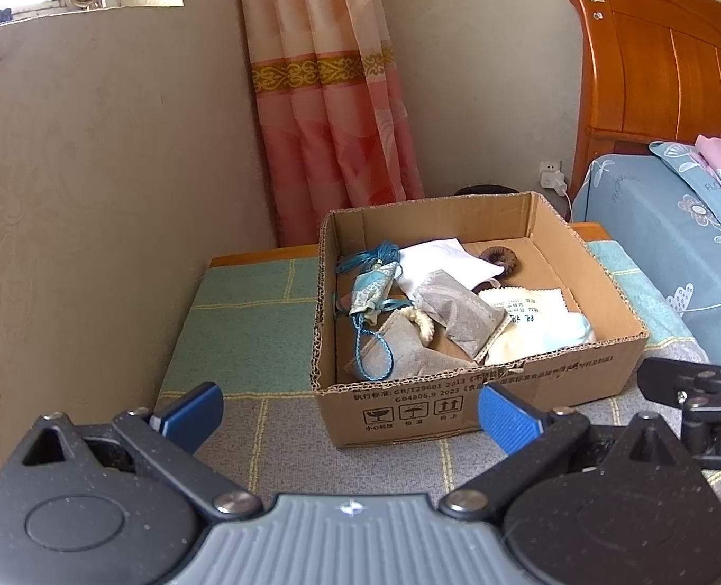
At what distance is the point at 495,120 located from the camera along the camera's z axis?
1.130 m

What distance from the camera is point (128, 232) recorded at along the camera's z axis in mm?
332

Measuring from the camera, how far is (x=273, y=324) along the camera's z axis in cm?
40.1

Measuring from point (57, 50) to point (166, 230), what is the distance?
0.801ft

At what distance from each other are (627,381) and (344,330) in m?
0.257

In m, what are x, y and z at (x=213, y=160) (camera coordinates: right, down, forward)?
(-0.222, -0.200, 0.545)

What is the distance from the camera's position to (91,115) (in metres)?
0.262

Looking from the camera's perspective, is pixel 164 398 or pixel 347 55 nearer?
pixel 164 398

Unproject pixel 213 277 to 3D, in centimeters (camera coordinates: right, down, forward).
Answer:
(-18.6, -2.0, 47.7)

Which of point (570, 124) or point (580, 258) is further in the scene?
point (570, 124)

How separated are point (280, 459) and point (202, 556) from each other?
0.258m

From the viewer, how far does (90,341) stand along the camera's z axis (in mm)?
267

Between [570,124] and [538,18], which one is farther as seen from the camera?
[570,124]

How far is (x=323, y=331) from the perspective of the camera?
287 mm

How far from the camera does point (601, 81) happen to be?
860 mm

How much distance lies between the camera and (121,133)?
1.019 ft

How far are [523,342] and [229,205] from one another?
0.498 meters

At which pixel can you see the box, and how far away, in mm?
(467,404), 258 mm
